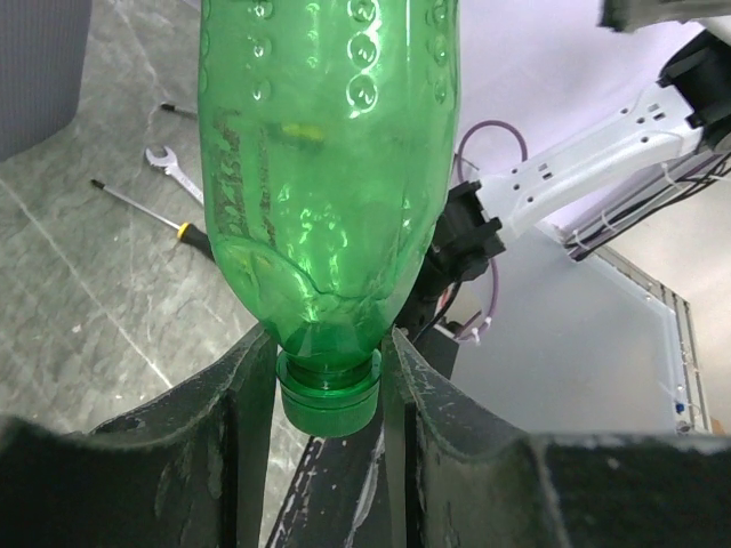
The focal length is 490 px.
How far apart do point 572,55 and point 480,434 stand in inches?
27.72

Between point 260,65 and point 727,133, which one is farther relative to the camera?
point 727,133

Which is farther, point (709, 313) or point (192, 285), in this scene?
point (709, 313)

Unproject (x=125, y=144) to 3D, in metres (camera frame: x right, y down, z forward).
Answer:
(-0.259, -0.139, 0.521)

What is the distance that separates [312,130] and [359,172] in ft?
0.04

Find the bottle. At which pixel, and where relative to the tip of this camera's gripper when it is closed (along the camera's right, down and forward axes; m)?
(326, 171), offset (0.002, -0.039, -0.048)

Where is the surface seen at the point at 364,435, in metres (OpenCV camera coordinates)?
(-0.001, 0.158, 0.480)

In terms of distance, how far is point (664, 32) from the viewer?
60.2 cm

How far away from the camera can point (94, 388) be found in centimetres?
38.9

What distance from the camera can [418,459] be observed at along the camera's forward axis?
0.248ft

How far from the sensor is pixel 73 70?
0.45 m

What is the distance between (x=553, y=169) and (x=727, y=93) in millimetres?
144

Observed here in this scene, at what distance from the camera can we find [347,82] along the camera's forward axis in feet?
0.31

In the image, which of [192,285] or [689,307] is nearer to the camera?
[192,285]

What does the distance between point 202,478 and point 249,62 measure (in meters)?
0.08

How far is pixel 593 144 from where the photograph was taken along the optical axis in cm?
46.0

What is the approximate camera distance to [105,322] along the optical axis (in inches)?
16.50

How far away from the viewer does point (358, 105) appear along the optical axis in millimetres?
96
